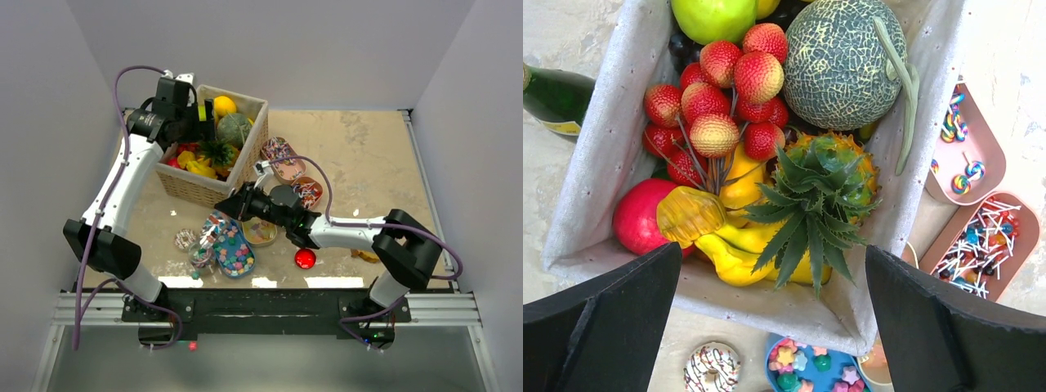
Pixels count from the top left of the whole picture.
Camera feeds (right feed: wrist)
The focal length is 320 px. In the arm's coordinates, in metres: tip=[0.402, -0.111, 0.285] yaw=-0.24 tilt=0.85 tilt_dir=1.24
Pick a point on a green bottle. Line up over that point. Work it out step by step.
Green bottle: at (555, 93)
Where the gripper would land: (762, 228)
Offset right in the picture ~ -0.168 m
Offset up in the picture ~ 0.109 m
Picture right, in the arm's axes = (cos(yaw), sin(yaw)) = (cos(-0.24), sin(-0.24)) = (0.971, -0.238)
Picture up, in the arm's axes = (-sin(yaw), cos(yaw)) = (0.238, 0.971)
Move = offset right * picture right + offset up * picture up = -0.168 * (0.971, -0.238) + 0.109 * (0.238, 0.971) = (-0.137, 0.146) m
Target = tip + move = (0.402, -0.111) + (-0.137, 0.146) = (0.265, 0.035) m
Distance to move = sqrt((-0.137)**2 + 0.146**2) = 0.200 m
Lined up before moving (within 0.02 m)? 0.200 >= 0.02, so no
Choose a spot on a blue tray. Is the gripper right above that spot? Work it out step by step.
Blue tray: at (810, 365)
Where the gripper would land: (762, 228)
Offset right in the picture ~ 0.069 m
Offset up in the picture ~ -0.193 m
Picture right, in the arm's axes = (cos(yaw), sin(yaw)) = (cos(-0.24), sin(-0.24)) = (0.971, -0.238)
Picture up, in the arm's axes = (-sin(yaw), cos(yaw)) = (0.238, 0.971)
Move = offset right * picture right + offset up * picture up = 0.069 * (0.971, -0.238) + (-0.193) * (0.238, 0.971) = (0.021, -0.204) m
Target = tip + move = (0.402, -0.111) + (0.021, -0.204) = (0.423, -0.315) m
Distance to move = sqrt(0.021**2 + (-0.204)**2) = 0.205 m
Lined up (within 0.02 m)? 0.205 >= 0.02, so no
